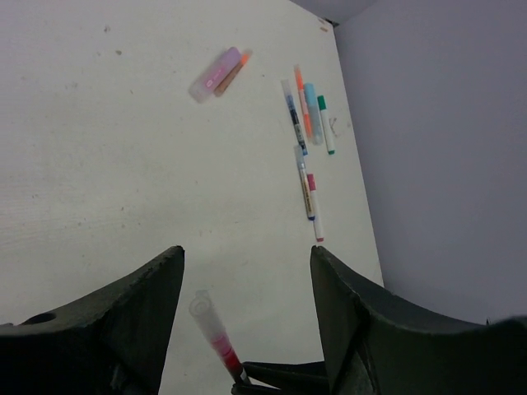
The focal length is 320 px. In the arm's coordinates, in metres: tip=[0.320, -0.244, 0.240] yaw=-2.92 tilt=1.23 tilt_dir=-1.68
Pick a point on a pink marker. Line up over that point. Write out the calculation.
Pink marker: pixel (211, 78)
Going straight down, the gripper lands at: (93, 268)
Offset right in the image ≈ 0.111 m
Offset up in the image ≈ 0.260 m
Image right, in the arm's axes = (cos(yaw), sin(yaw)) = (cos(-2.92), sin(-2.92)) = (-0.976, -0.220)
Image up, in the arm's axes = (-sin(yaw), cos(yaw)) = (0.220, -0.976)
Move = offset right × image right + offset up × image up = 0.111 × (-0.976, -0.220) + 0.260 × (0.220, -0.976) = (-0.051, -0.278) m
Goal = tip + move = (0.320, -0.244) + (-0.051, -0.278) = (0.269, -0.522) m
Length of the move = √((-0.051)² + (-0.278)²) = 0.283 m
Lined up already (within 0.02 m)? 0.283 ≥ 0.02, so no
